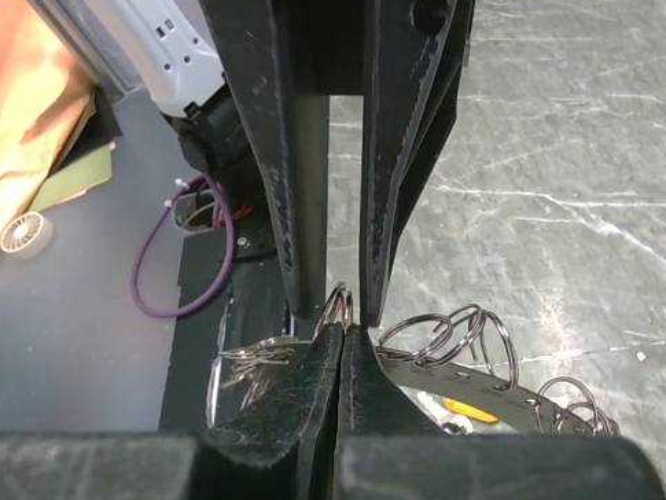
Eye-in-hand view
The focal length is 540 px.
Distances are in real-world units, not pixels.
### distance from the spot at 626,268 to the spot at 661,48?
Estimated: 0.283 meters.

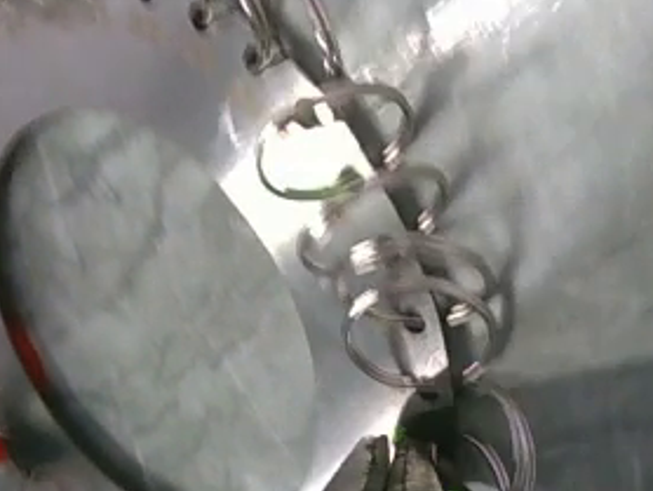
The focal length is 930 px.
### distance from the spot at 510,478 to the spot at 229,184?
Estimated: 0.067 meters.

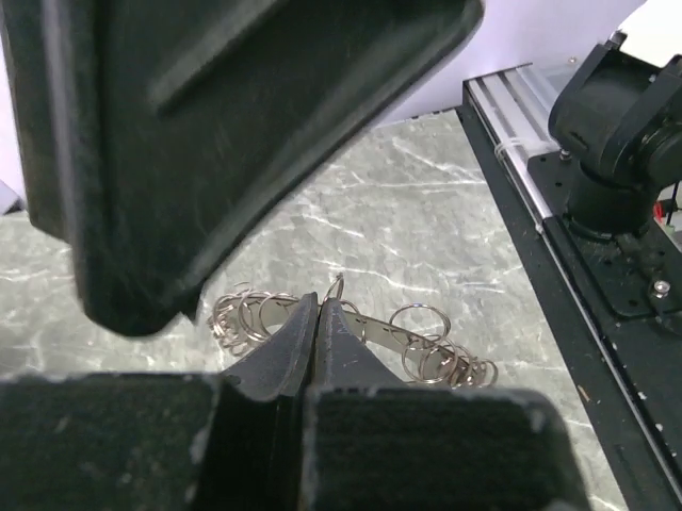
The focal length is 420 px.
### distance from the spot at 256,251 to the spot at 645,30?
Estimated: 0.371 meters.

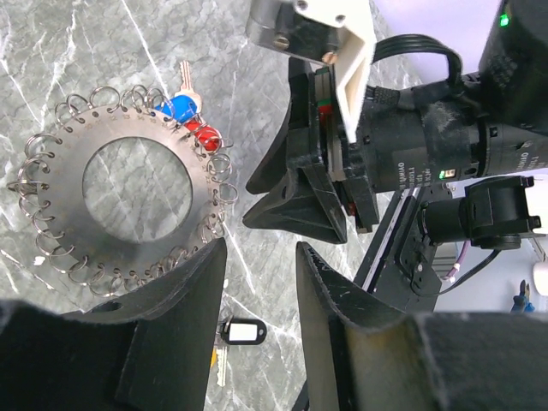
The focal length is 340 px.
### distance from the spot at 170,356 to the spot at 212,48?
Estimated: 0.330 meters.

